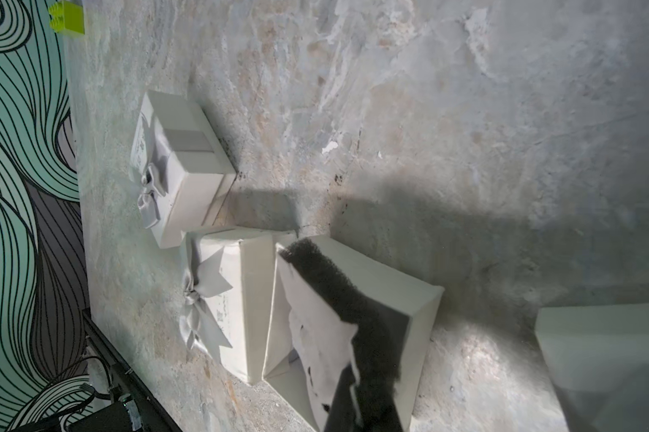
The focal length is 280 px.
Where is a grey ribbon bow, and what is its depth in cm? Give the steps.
Position in the image: (151, 184)
Edge pixels: (150, 226), (154, 134)
Span in pixels = √((154 − 150)² + (226 − 134)²) = 92 px
Real span ≈ 6.7 cm
Distance = focal length × real span ÷ span in pixels = 280 × 6.7 ÷ 92 = 20.4 cm
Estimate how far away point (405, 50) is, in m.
0.12
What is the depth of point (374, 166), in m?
0.14
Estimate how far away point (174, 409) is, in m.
0.31
